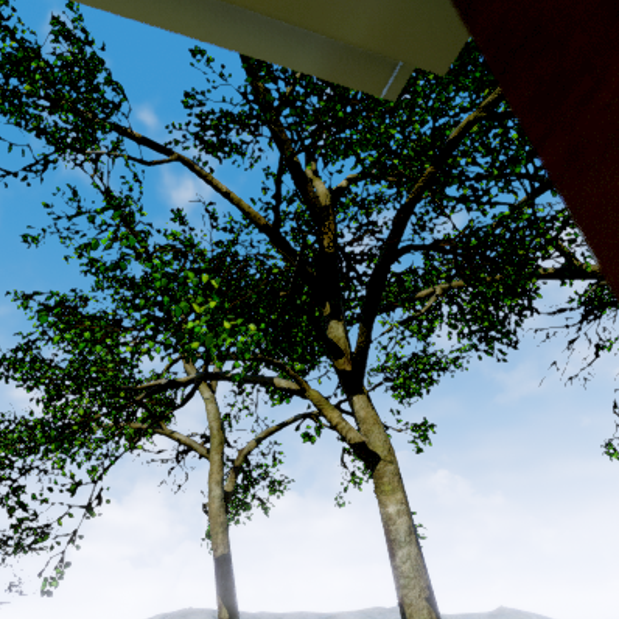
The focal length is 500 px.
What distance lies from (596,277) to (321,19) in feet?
57.4

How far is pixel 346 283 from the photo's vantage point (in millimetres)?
11074

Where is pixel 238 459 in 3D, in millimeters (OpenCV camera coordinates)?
(-3883, 8098, 25302)

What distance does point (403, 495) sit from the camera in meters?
10.3

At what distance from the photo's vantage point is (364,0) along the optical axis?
0.59m

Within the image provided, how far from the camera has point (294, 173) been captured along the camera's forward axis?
1397cm

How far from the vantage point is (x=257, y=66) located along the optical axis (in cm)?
1073

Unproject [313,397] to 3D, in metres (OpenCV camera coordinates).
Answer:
(0.00, 2.22, 12.05)

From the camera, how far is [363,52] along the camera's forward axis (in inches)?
29.8

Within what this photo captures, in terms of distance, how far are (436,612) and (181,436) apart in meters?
20.1

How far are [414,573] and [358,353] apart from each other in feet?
15.9

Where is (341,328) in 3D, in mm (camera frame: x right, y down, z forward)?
(698, 619, 13151)

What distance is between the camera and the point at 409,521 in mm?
9854

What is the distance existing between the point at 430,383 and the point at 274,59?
3380 cm

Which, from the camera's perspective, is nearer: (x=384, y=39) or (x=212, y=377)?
(x=384, y=39)

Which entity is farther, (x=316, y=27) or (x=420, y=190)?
(x=420, y=190)

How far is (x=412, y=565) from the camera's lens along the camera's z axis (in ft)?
30.2

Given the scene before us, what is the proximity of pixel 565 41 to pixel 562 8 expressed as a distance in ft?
0.05

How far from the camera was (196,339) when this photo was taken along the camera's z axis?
722cm

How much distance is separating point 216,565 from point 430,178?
62.4ft

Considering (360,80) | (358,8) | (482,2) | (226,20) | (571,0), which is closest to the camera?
(571,0)

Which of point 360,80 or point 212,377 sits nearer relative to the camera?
point 360,80

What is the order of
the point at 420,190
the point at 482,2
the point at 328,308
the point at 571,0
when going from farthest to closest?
1. the point at 328,308
2. the point at 420,190
3. the point at 482,2
4. the point at 571,0
